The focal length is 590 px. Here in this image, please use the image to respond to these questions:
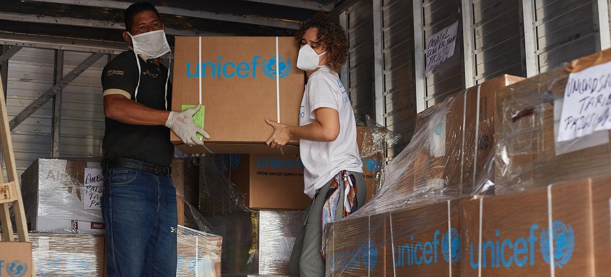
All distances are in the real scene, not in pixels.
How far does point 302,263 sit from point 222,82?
3.38 feet

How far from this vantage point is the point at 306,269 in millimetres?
2689

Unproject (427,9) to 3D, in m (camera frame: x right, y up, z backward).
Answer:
(0.83, 0.87, -3.98)

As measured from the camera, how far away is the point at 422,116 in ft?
8.32

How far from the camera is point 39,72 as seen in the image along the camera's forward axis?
19.6 ft

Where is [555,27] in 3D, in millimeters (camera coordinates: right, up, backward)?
(1223, 540, -2871)

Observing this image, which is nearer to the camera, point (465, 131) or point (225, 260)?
point (465, 131)

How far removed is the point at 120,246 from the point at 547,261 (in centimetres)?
203

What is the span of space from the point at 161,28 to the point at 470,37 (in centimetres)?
179

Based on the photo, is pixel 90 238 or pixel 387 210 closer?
pixel 387 210

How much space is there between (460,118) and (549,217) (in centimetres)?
80

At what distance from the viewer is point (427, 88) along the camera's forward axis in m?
3.90

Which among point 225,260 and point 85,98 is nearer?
point 225,260

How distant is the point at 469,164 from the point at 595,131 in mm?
670

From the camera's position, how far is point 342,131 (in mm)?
2906

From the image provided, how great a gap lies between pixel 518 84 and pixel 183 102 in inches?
71.2

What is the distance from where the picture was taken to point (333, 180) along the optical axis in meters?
2.77

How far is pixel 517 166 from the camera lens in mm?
1705

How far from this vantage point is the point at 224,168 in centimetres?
429

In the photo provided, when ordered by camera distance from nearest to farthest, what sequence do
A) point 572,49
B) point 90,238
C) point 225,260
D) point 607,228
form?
1. point 607,228
2. point 572,49
3. point 90,238
4. point 225,260

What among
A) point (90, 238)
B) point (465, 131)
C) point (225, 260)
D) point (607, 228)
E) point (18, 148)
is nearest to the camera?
point (607, 228)

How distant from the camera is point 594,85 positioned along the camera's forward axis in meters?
1.47

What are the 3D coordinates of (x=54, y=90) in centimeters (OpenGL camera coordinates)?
(-256, 49, -597)
